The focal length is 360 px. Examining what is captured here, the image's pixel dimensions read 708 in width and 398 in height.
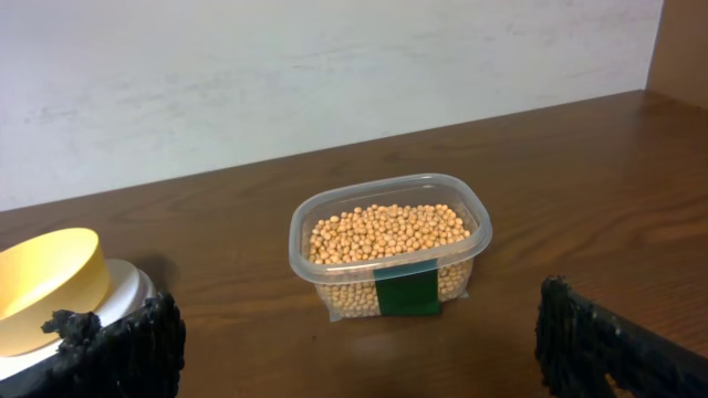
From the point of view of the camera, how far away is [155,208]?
0.541 m

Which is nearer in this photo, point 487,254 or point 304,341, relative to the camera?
point 304,341

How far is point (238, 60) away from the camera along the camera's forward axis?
1.766 feet

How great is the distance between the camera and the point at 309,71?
55.7cm

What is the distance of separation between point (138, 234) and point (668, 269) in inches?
22.83

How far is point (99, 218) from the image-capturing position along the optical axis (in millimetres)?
545

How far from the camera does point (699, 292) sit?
0.268m

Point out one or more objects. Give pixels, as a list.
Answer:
- clear rectangular plastic tub [299,239]

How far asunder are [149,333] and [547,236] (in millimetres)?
356

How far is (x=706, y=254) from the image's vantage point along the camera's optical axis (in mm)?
295

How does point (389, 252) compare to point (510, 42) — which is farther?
point (510, 42)

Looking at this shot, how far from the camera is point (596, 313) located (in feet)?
0.239

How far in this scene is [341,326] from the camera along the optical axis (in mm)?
298

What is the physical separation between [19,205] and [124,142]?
0.233 metres

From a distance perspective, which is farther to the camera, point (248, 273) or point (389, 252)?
point (248, 273)

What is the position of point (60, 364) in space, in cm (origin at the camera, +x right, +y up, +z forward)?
(-5.3, -3.0, 6.5)

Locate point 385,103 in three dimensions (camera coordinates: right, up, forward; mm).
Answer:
(58, 156, 596)
